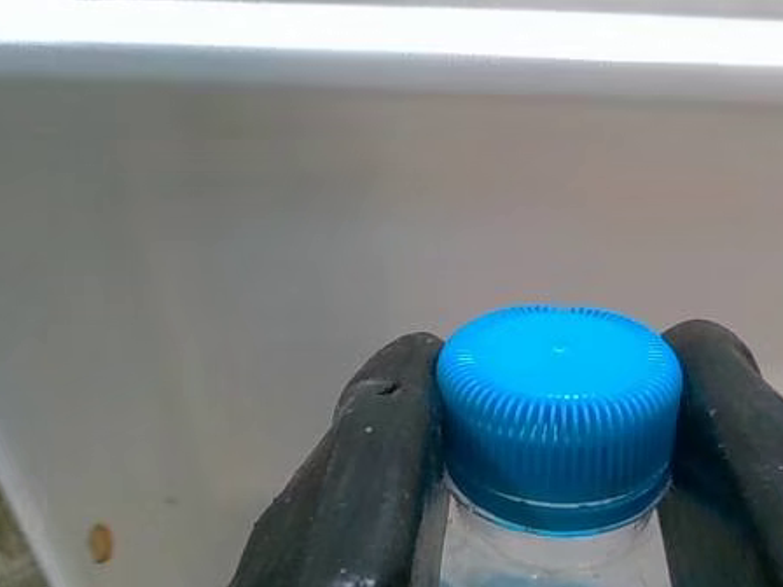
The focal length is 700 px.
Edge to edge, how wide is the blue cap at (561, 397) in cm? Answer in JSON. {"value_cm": 2.6}
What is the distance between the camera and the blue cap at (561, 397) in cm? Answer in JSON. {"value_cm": 7.6}
